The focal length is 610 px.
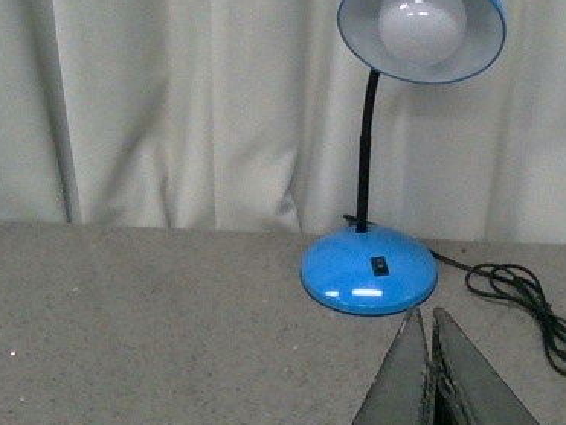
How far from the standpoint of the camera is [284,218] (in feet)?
2.260

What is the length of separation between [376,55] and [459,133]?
21.0cm

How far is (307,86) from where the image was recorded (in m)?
0.627

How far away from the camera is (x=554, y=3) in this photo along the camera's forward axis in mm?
549

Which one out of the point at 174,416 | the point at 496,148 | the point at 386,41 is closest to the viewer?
the point at 386,41

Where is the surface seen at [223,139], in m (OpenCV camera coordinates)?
(-0.060, -0.076, 0.641)

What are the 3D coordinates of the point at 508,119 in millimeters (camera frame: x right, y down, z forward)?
(238, -99, 617)

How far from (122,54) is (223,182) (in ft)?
0.544

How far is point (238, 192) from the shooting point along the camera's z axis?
2.215 feet

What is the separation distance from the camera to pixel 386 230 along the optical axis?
25.25 inches

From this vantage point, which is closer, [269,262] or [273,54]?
[273,54]

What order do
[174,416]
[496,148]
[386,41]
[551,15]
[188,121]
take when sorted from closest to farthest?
[386,41] < [174,416] < [551,15] < [496,148] < [188,121]

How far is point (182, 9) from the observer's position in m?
0.624

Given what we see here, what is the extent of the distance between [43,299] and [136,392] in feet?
0.559

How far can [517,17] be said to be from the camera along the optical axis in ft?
1.857

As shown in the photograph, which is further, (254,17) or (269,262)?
(269,262)

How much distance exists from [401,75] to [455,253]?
265 mm

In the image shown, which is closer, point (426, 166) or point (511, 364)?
point (511, 364)

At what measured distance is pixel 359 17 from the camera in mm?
421

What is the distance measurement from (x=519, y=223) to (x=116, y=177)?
457mm

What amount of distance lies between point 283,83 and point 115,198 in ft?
0.810

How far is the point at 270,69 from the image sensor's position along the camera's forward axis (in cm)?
60.1

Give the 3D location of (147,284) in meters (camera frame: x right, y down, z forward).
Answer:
(-0.133, 0.070, 0.628)
